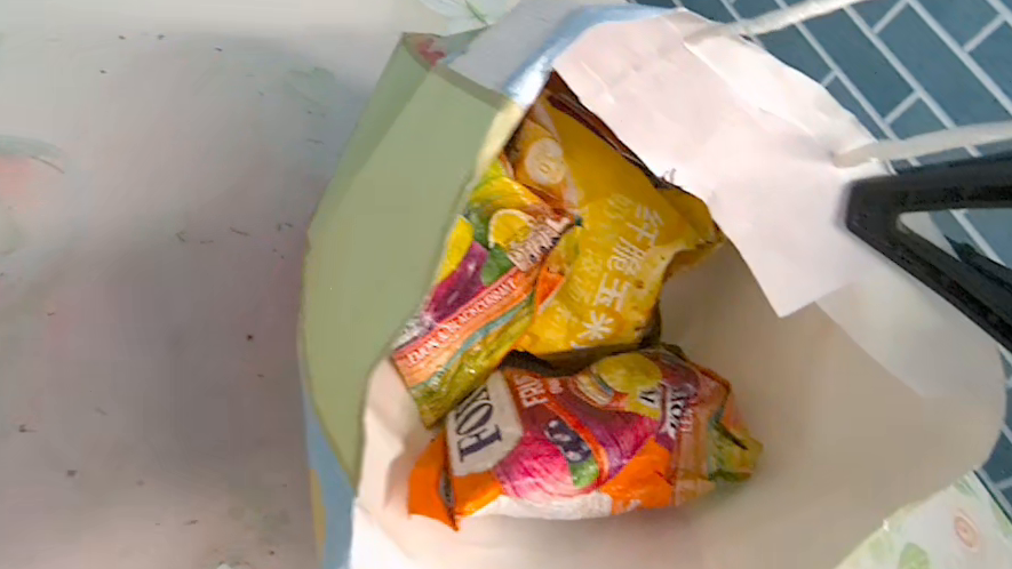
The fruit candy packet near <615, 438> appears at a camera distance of 29.2 cm.
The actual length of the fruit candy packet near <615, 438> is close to 13.5 cm.
